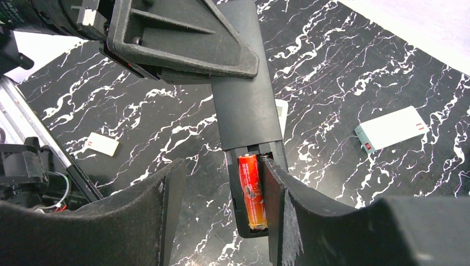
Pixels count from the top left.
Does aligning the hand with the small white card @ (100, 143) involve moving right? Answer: No
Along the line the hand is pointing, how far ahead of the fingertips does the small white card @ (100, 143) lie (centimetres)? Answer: 20.8 cm ahead.
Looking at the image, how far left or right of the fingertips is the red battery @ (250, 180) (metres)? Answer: 0.016 m right, more or less.
